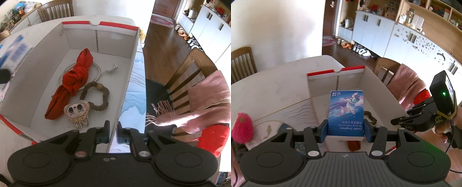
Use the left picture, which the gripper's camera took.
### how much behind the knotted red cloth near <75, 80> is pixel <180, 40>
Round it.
55 inches

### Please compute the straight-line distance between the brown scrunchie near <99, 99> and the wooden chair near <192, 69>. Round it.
68 inches

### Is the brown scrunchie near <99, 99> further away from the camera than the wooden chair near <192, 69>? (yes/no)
no

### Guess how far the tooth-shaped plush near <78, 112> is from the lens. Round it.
8 inches

